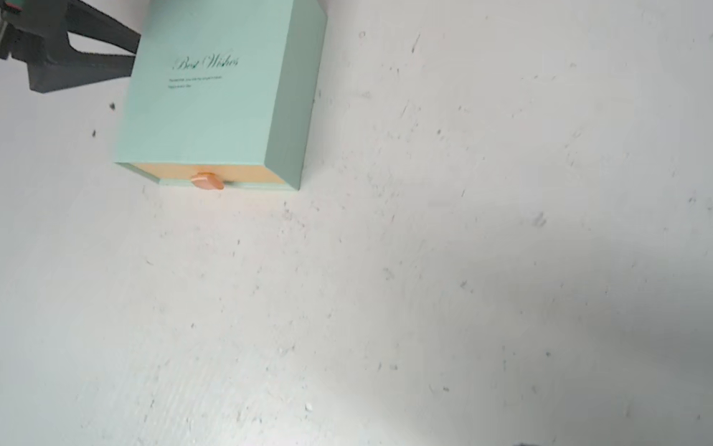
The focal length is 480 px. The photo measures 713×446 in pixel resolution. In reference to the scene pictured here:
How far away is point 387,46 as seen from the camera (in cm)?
23.1

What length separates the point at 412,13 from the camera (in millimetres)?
231

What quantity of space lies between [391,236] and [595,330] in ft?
0.256

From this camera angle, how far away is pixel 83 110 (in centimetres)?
28.3

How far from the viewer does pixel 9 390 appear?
0.815 feet

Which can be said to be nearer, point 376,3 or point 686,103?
point 686,103

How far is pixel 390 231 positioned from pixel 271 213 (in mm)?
57

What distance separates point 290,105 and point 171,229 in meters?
0.090

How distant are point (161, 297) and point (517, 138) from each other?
180 mm

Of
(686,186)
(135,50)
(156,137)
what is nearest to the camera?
(686,186)

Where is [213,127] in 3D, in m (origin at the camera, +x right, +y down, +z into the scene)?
(-0.067, -0.041, 0.215)

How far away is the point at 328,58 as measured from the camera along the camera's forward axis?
239mm

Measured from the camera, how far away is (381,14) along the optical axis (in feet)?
0.773

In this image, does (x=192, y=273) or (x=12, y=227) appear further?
(x=12, y=227)

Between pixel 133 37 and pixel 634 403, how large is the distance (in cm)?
27.8

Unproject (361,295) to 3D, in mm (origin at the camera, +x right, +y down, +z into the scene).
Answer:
(1, 28, 212)

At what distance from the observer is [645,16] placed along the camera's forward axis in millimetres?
205

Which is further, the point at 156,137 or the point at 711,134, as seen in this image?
the point at 156,137

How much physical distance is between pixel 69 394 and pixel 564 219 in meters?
0.246

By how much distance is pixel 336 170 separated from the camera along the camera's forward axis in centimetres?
22.7

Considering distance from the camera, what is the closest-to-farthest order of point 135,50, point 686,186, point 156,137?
point 686,186 < point 156,137 < point 135,50

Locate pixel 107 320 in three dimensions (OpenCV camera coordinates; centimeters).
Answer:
(-13.2, 4.9, 24.2)

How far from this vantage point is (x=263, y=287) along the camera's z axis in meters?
0.223
